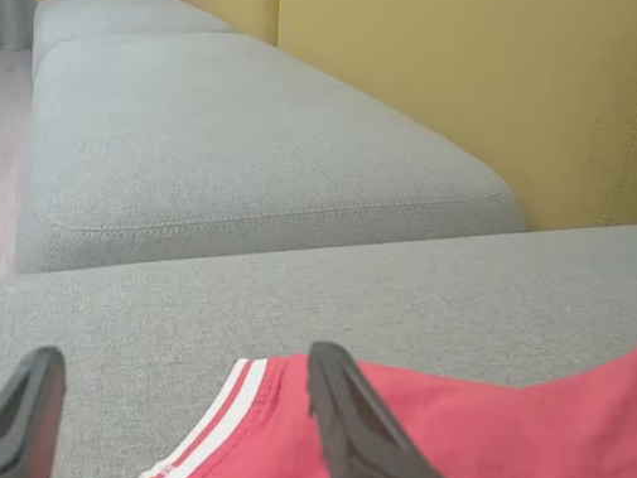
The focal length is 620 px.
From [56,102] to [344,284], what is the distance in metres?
0.696

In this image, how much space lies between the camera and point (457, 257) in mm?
481

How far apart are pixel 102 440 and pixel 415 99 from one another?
860 millimetres

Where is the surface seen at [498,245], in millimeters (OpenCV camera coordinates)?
(134, 7, 512)

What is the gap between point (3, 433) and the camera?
7.8 cm

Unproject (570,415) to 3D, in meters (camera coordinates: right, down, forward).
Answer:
(0.090, 0.065, 0.241)

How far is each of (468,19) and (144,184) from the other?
0.518 metres

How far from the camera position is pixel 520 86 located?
0.822m

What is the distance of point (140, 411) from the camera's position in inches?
11.12

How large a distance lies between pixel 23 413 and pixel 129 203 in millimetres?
551

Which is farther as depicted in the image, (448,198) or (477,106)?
(477,106)

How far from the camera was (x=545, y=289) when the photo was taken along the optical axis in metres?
0.434

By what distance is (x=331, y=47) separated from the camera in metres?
1.326

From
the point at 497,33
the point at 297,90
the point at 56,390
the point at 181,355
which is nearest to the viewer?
the point at 56,390

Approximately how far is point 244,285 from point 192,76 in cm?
72.1

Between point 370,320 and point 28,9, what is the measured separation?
356.3 cm

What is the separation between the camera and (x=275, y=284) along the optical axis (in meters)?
0.420

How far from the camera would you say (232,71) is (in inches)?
43.41

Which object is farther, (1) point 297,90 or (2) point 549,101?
(1) point 297,90

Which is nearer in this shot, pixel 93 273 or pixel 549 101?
pixel 93 273

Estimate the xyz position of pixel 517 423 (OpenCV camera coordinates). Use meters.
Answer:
(0.070, 0.066, 0.231)

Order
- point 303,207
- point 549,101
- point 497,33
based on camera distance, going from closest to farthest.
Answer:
point 303,207, point 549,101, point 497,33

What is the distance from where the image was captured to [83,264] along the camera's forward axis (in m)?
0.569
